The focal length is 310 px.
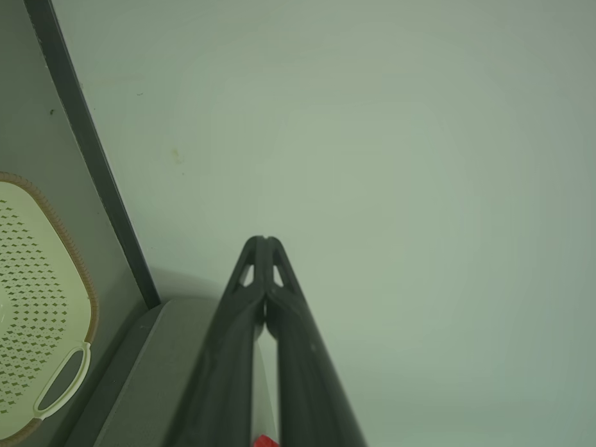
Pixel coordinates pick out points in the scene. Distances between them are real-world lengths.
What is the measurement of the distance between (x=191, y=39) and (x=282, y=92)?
0.596 feet

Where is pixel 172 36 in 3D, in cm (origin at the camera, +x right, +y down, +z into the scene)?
(-21.7, -32.6, 52.5)

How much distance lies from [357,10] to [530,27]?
0.849 ft

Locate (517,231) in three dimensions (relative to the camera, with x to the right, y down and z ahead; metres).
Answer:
(0.420, 0.015, 0.642)

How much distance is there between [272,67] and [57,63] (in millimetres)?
393

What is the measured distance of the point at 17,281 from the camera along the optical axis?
1.307 feet

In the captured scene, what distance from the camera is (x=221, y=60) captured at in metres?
0.548

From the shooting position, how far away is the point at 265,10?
518 millimetres

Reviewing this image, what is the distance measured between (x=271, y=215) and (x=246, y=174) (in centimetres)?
10.4

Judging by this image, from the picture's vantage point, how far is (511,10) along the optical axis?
495 millimetres

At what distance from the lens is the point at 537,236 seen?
64.2 centimetres

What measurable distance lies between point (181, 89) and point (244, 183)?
215 millimetres

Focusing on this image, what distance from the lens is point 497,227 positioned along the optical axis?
641 mm

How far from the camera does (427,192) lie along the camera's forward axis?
0.621 m

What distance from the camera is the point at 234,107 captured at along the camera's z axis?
58.5 cm

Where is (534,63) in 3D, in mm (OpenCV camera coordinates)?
(364, -248, 518)

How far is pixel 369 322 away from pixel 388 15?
628mm

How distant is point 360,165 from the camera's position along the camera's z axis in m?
0.612

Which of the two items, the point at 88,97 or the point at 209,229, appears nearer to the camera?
the point at 88,97

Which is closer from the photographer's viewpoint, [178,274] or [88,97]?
[88,97]
